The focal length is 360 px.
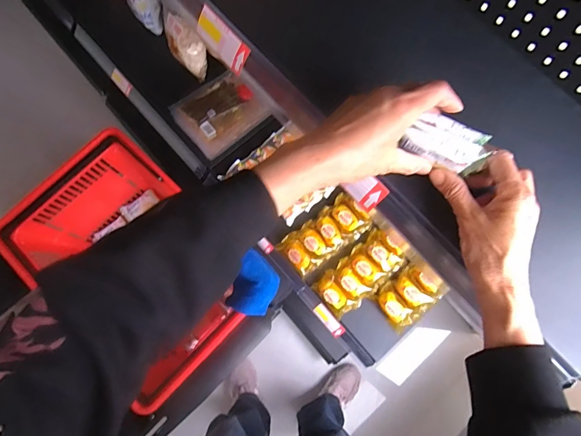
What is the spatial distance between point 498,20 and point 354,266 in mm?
615

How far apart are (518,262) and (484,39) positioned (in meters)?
0.293

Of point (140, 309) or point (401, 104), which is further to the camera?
point (401, 104)

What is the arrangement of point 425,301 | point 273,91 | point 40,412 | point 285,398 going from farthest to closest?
point 285,398 → point 425,301 → point 273,91 → point 40,412

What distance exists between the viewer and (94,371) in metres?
0.236

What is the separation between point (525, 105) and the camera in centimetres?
46.0

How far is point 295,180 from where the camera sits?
29.9cm

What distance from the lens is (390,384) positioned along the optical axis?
8.032 ft

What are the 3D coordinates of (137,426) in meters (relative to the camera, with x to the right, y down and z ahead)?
(-0.287, 0.389, 0.672)

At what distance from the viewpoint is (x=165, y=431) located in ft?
2.173

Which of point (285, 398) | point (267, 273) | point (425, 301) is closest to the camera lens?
point (267, 273)

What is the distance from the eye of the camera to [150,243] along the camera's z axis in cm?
26.0

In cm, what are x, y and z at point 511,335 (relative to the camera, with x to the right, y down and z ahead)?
(18.4, 9.8, 29.8)

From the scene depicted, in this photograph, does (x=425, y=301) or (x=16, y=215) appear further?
(x=425, y=301)

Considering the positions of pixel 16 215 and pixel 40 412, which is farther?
pixel 16 215

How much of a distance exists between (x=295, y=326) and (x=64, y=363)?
44.32 inches

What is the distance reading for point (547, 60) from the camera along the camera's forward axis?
416mm

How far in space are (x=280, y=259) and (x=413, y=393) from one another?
1.110m

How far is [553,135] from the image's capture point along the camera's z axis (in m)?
0.455

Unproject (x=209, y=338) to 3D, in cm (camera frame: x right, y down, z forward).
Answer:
(-14.7, 22.0, 65.3)

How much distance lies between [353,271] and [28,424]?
785 mm

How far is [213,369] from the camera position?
689mm

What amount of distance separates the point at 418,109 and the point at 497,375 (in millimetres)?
242
